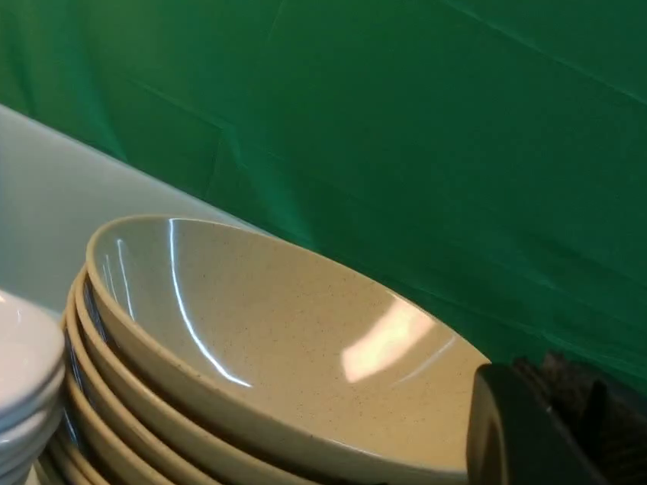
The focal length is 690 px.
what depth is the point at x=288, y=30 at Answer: 62.0 cm
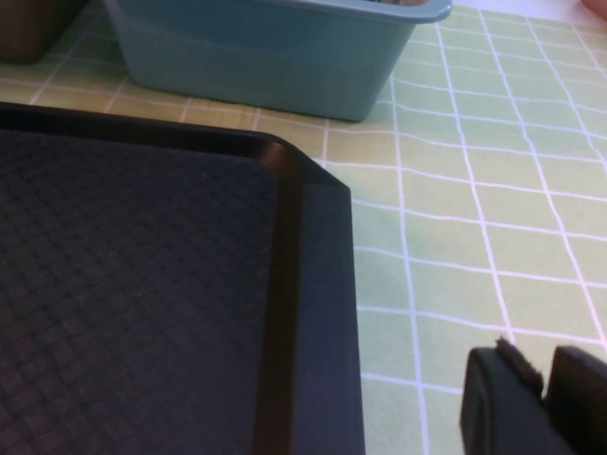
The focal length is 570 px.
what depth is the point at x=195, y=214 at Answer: 30.0 cm
